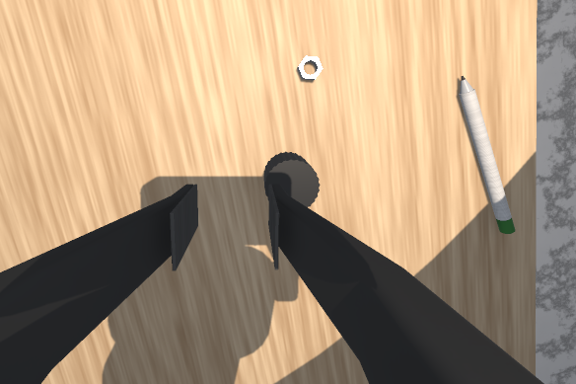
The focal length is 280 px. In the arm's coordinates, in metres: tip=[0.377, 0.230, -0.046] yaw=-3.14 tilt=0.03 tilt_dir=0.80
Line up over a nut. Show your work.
Nut: at (315, 63)
Going straight down, the gripper lands at: (239, 183)
Gap right in the picture ≈ 0.046 m
Gap up in the picture ≈ 0.077 m
Picture right, in the arm's axes = (cos(yaw), sin(yaw)) = (cos(-3.14), sin(-3.14)) = (-1.000, -0.002)
Picture up, in the arm's axes = (-sin(yaw), cos(yaw)) = (0.002, -1.000)
Move = gap right · picture right + gap up · picture up = 0.046 · (-1.000, -0.002) + 0.077 · (0.002, -1.000) = (-0.046, -0.077) m
New position = tip + move = (0.377, 0.230) + (-0.046, -0.077) = (0.331, 0.153) m
Distance to move = √((-0.046)² + (-0.077)²) = 0.090 m
Lined up before moving (within 0.02 m)? 0.090 ≥ 0.02, so no
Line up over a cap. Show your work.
Cap: at (292, 177)
Going straight down, the gripper lands at: (239, 183)
Gap right in the picture ≈ 0.032 m
Gap up in the picture ≈ 0.012 m
Picture right, in the arm's axes = (cos(yaw), sin(yaw)) = (cos(-3.14), sin(-3.14)) = (-1.000, -0.002)
Picture up, in the arm's axes = (-sin(yaw), cos(yaw)) = (0.002, -1.000)
Move = gap right · picture right + gap up · picture up = 0.032 · (-1.000, -0.002) + 0.012 · (0.002, -1.000) = (-0.032, -0.012) m
New position = tip + move = (0.377, 0.230) + (-0.032, -0.012) = (0.345, 0.218) m
Distance to move = √((-0.032)² + (-0.012)²) = 0.034 m
Lined up before moving (within 0.02 m)? 0.034 ≥ 0.02, so no
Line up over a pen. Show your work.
Pen: at (485, 157)
Going straight down, the gripper lands at: (239, 183)
Gap right in the picture ≈ 0.156 m
Gap up in the picture ≈ 0.021 m
Picture right, in the arm's axes = (cos(yaw), sin(yaw)) = (cos(-3.14), sin(-3.14)) = (-1.000, -0.002)
Picture up, in the arm's axes = (-sin(yaw), cos(yaw)) = (0.002, -1.000)
Move = gap right · picture right + gap up · picture up = 0.156 · (-1.000, -0.002) + 0.021 · (0.002, -1.000) = (-0.156, -0.021) m
New position = tip + move = (0.377, 0.230) + (-0.156, -0.021) = (0.221, 0.209) m
Distance to move = √((-0.156)² + (-0.021)²) = 0.157 m
Lined up before moving (within 0.02 m)? 0.157 ≥ 0.02, so no
